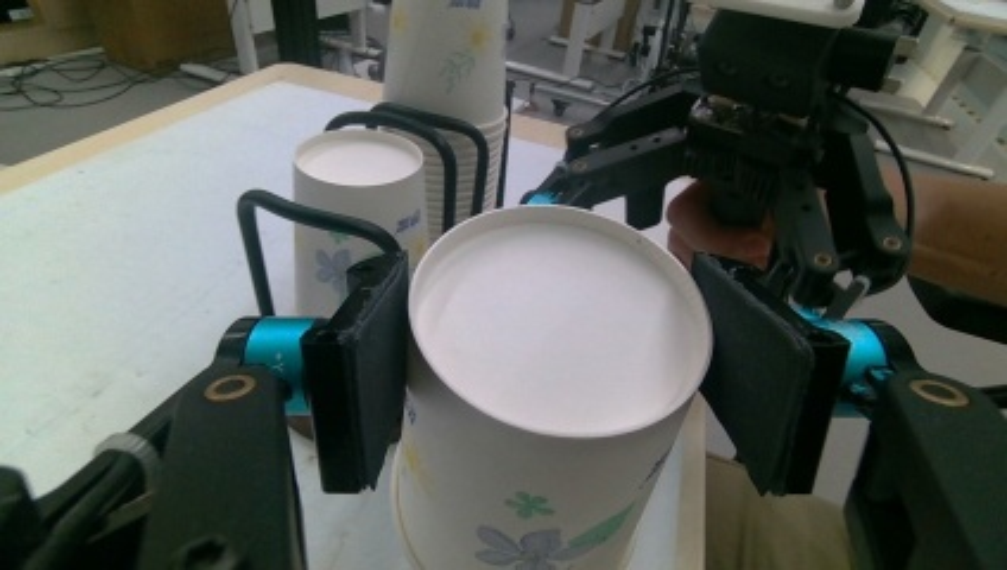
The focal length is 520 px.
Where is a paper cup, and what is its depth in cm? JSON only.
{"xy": [556, 309], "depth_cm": 9.4}
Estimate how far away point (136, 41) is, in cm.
206.2
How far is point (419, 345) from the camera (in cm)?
8.5
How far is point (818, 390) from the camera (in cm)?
7.0
